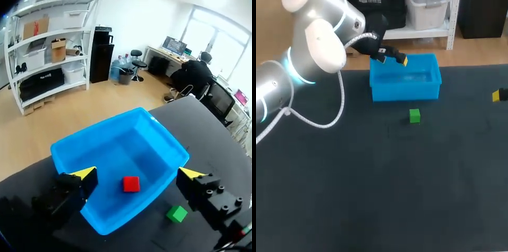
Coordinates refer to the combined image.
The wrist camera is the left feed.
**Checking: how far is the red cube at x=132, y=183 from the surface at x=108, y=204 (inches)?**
2.7 in

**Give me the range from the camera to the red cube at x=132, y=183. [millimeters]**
182 mm

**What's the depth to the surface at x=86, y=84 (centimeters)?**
155.4 cm

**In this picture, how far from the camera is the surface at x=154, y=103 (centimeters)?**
173.2 cm

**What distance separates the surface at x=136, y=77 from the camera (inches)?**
83.9 in

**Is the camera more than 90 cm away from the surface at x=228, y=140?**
no

